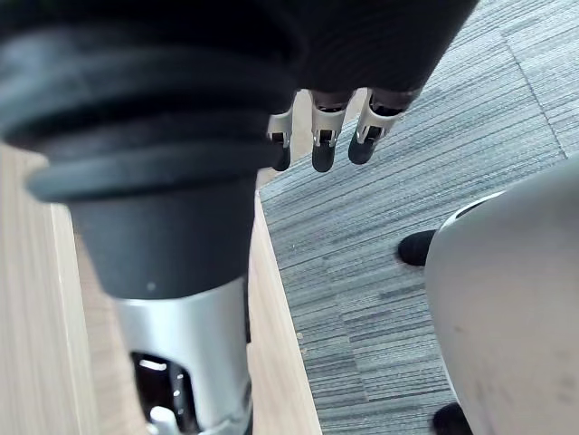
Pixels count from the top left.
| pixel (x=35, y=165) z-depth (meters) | 0.265 |
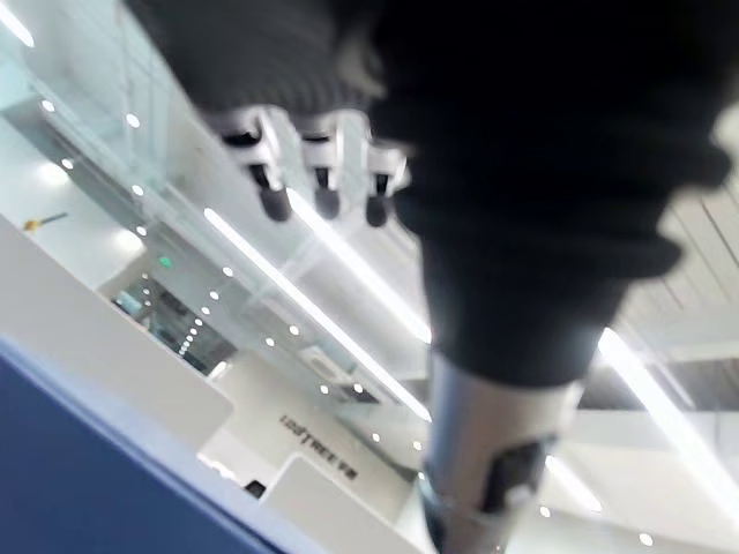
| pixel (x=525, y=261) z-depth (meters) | 0.083 |
